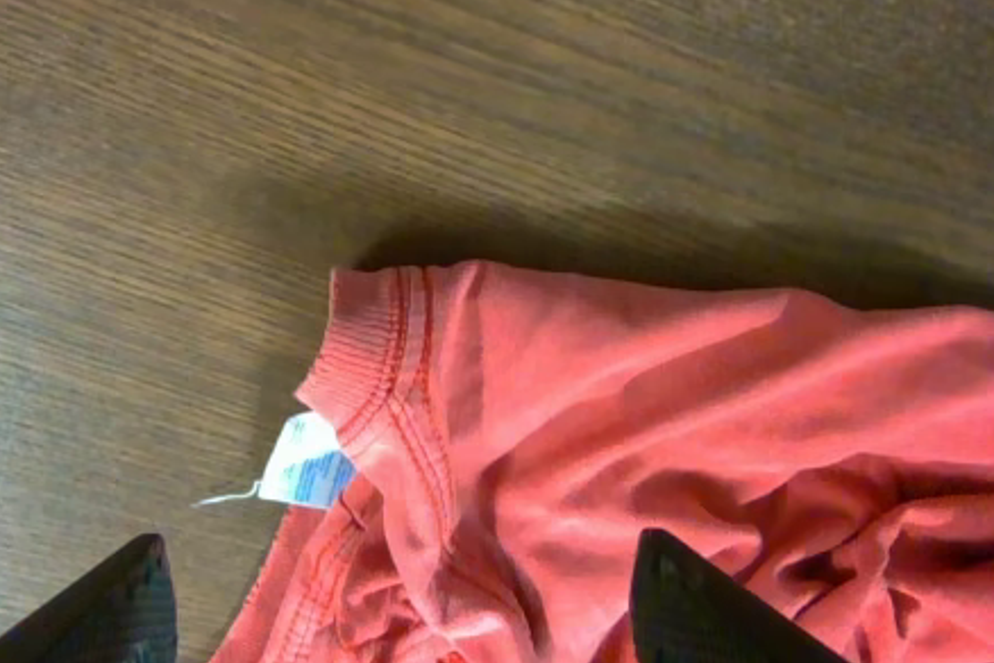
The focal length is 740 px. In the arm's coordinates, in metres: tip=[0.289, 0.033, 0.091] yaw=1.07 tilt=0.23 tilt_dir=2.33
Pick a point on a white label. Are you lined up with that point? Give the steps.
White label: at (307, 468)
Going straight down, the gripper lands at: (380, 380)
Gap right in the image ≈ -0.019 m
Gap up in the image ≈ -0.033 m
Image right, in the arm's axes = (cos(yaw), sin(yaw)) = (cos(1.07), sin(1.07)) = (0.480, 0.877)
Image up, in the arm's axes = (-sin(yaw), cos(yaw)) = (-0.877, 0.480)
Move = gap right × image right + gap up × image up = -0.019 × (0.480, 0.877) + (-0.033) × (-0.877, 0.480) = (0.020, -0.033) m
Goal = tip + move = (0.289, 0.033) + (0.020, -0.033) = (0.309, 0.000) m
Distance to move = √(0.020² + (-0.033)²) = 0.039 m
Lined up (within 0.02 m)? 0.039 ≥ 0.02, so no
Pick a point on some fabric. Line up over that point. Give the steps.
Fabric: at (877, 455)
Going straight down, the gripper lands at: (380, 380)
Gap right in the image ≈ 0.134 m
Gap up in the image ≈ -0.028 m
Image right, in the arm's axes = (cos(yaw), sin(yaw)) = (cos(1.07), sin(1.07)) = (0.480, 0.877)
Image up, in the arm's axes = (-sin(yaw), cos(yaw)) = (-0.877, 0.480)
Move = gap right × image right + gap up × image up = 0.134 × (0.480, 0.877) + (-0.028) × (-0.877, 0.480) = (0.089, 0.104) m
Goal = tip + move = (0.289, 0.033) + (0.089, 0.104) = (0.378, 0.137) m
Distance to move = √(0.089² + 0.104²) = 0.137 m
Lined up before moving (within 0.02 m)? 0.137 ≥ 0.02, so no
